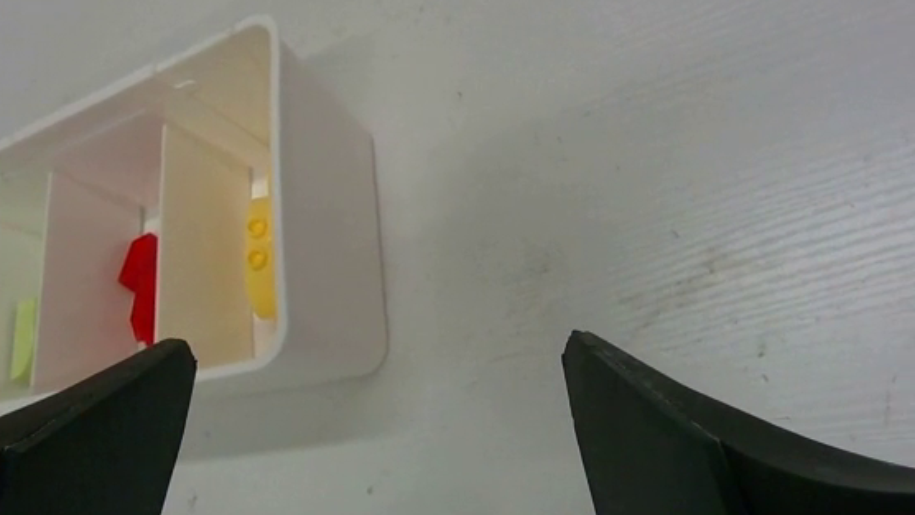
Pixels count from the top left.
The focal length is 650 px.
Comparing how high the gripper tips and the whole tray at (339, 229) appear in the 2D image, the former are lower.
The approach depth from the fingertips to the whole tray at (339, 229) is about 4.1 inches.
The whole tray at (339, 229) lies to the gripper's left.
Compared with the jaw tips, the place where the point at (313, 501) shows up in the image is lower.
